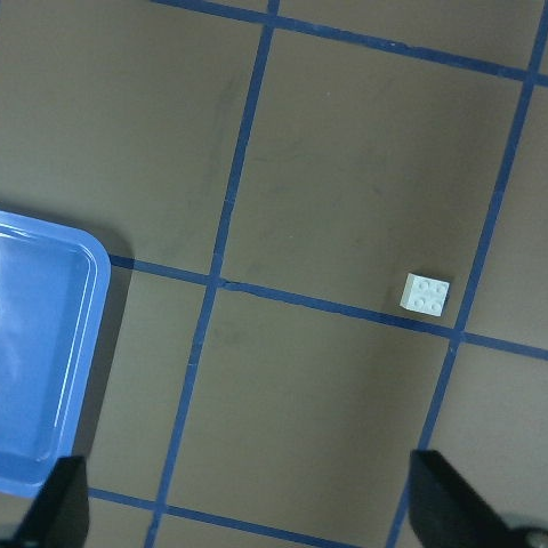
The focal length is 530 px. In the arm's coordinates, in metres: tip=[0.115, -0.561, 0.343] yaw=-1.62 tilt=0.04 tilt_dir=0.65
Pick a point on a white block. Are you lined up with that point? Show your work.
White block: at (425, 293)
Spot straight below the gripper: (228, 305)
Offset right in the picture ≈ 0.177 m
Offset up in the picture ≈ 0.010 m
Picture right, in the arm's axes = (cos(yaw), sin(yaw)) = (cos(-1.62), sin(-1.62)) = (-0.049, -0.999)
Picture up, in the arm's axes = (-sin(yaw), cos(yaw)) = (0.999, -0.049)
Move = offset right * picture right + offset up * picture up = 0.177 * (-0.049, -0.999) + 0.010 * (0.999, -0.049) = (0.001, -0.177) m
Target = tip + move = (0.115, -0.561) + (0.001, -0.177) = (0.116, -0.738) m
Length of the move = sqrt(0.001^2 + (-0.177)^2) = 0.177 m
Lined up (within 0.02 m)? 0.177 >= 0.02, so no
